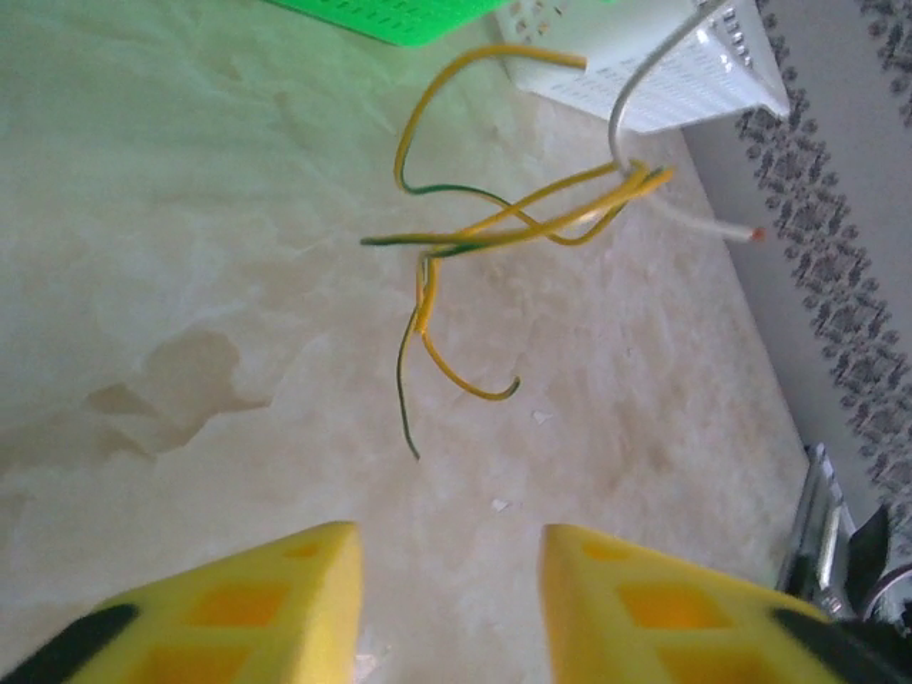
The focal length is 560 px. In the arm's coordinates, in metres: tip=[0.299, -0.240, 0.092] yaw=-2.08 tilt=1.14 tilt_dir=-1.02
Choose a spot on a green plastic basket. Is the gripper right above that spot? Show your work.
Green plastic basket: at (401, 22)
Spot straight below the gripper: (230, 572)
Offset right in the image ≈ 0.019 m
Offset up in the image ≈ 0.209 m
Image right, in the arm's axes = (cos(yaw), sin(yaw)) = (cos(-2.08), sin(-2.08)) = (-0.487, -0.873)
Image up, in the arm's axes = (-sin(yaw), cos(yaw)) = (0.873, -0.487)
Move = offset right × image right + offset up × image up = 0.019 × (-0.487, -0.873) + 0.209 × (0.873, -0.487) = (0.173, -0.118) m
Goal = tip + move = (0.299, -0.240) + (0.173, -0.118) = (0.472, -0.358) m
Length of the move = √(0.173² + (-0.118)²) = 0.209 m
Lined up (within 0.02 m)? 0.209 ≥ 0.02, so no
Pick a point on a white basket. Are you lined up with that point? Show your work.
White basket: at (720, 71)
Spot straight below the gripper: (230, 572)
Offset right in the image ≈ 0.169 m
Offset up in the image ≈ 0.250 m
Image right, in the arm's axes = (cos(yaw), sin(yaw)) = (cos(-2.08), sin(-2.08)) = (-0.487, -0.873)
Image up, in the arm's axes = (-sin(yaw), cos(yaw)) = (0.873, -0.487)
Move = offset right × image right + offset up × image up = 0.169 × (-0.487, -0.873) + 0.250 × (0.873, -0.487) = (0.136, -0.269) m
Goal = tip + move = (0.299, -0.240) + (0.136, -0.269) = (0.435, -0.509) m
Length of the move = √(0.136² + (-0.269)²) = 0.301 m
Lined up (within 0.02 m)? 0.301 ≥ 0.02, so no
